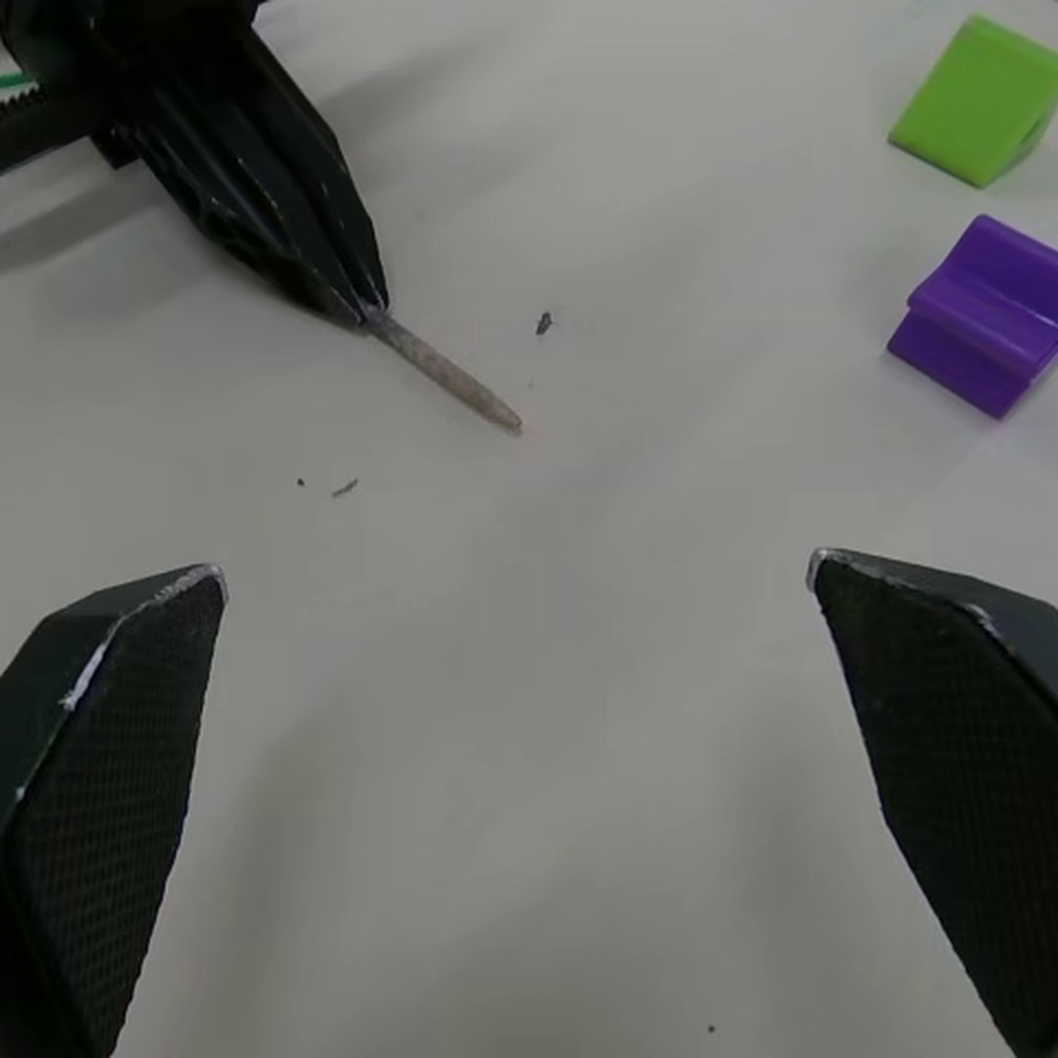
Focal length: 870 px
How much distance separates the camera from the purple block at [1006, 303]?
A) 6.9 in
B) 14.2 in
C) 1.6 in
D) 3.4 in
A
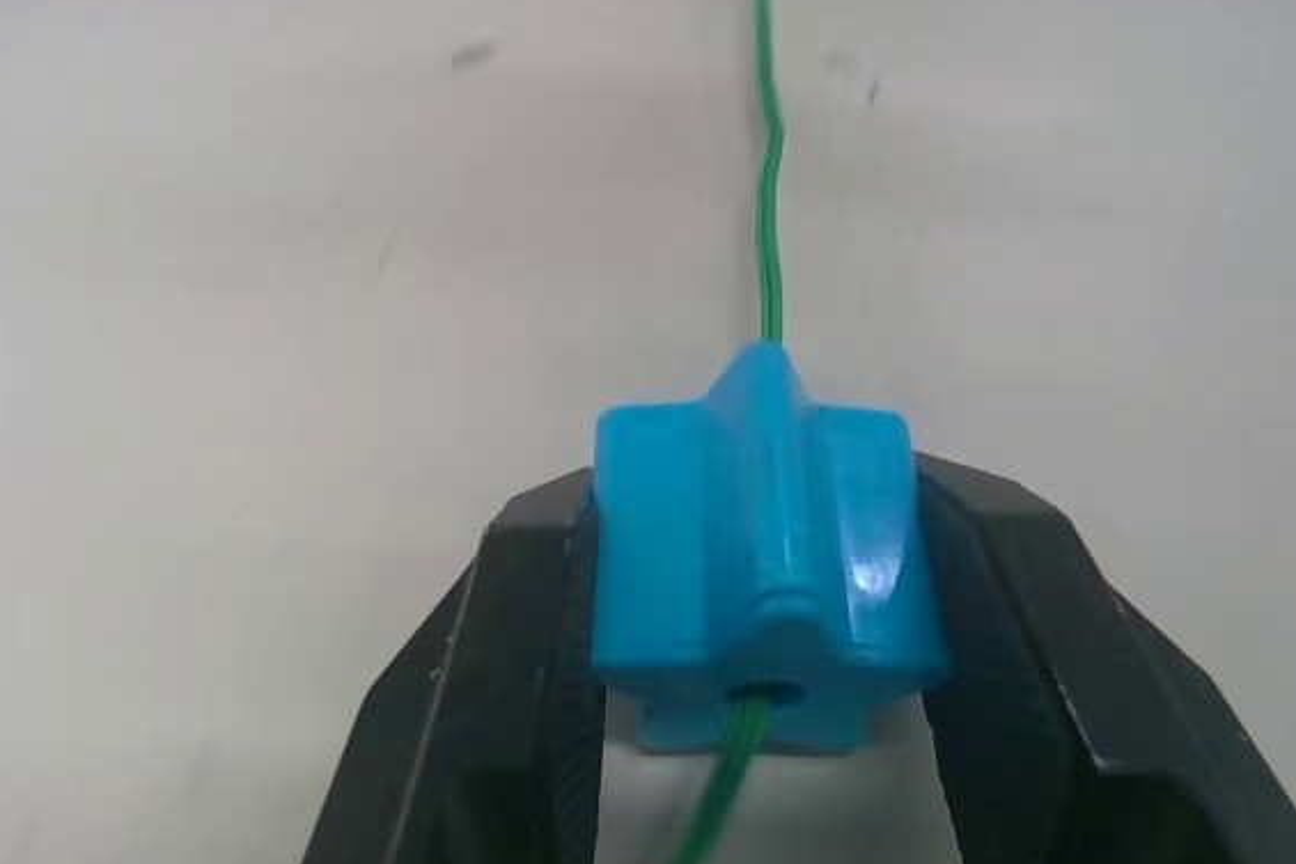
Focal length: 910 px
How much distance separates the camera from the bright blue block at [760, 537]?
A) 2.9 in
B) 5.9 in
A
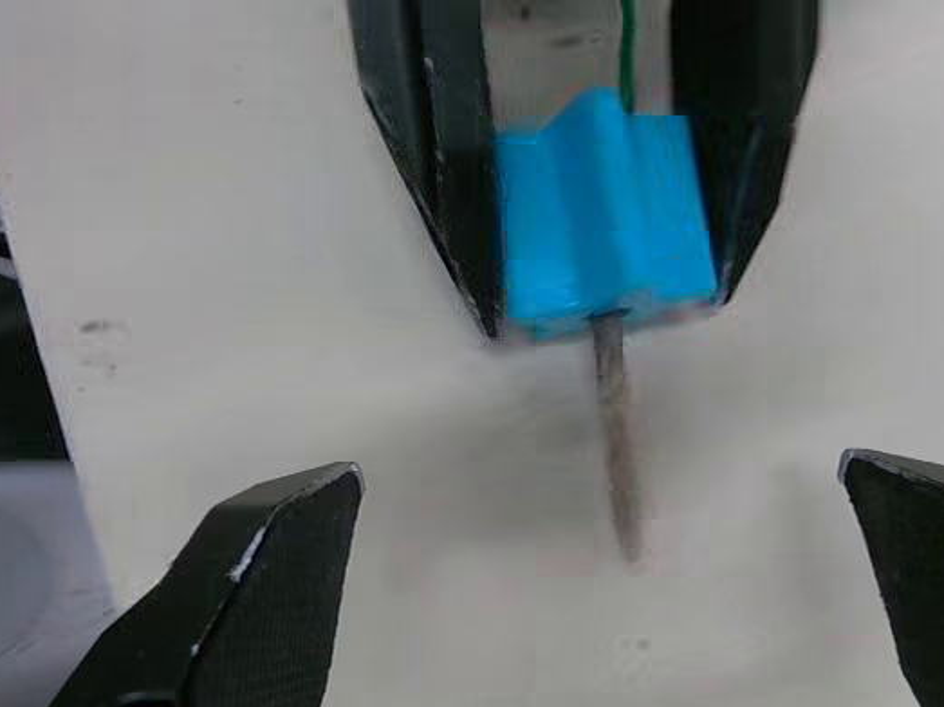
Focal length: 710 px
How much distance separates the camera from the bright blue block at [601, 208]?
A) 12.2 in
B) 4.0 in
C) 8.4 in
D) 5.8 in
B
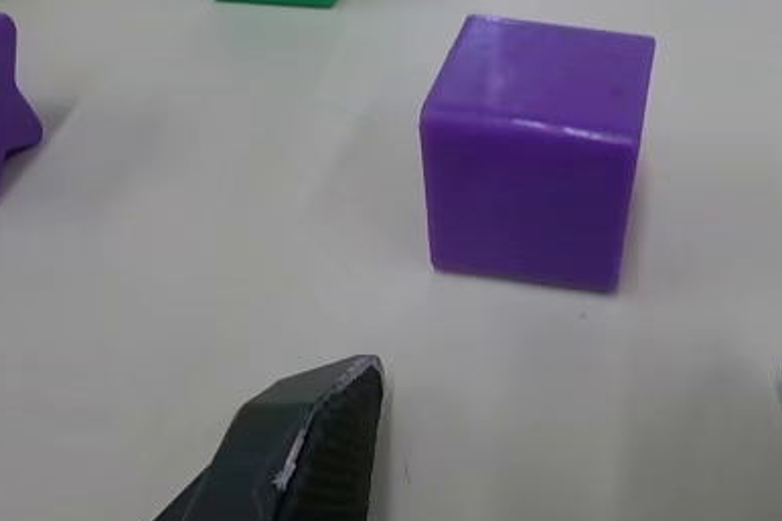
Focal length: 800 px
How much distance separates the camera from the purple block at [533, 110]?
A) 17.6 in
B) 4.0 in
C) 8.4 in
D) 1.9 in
B
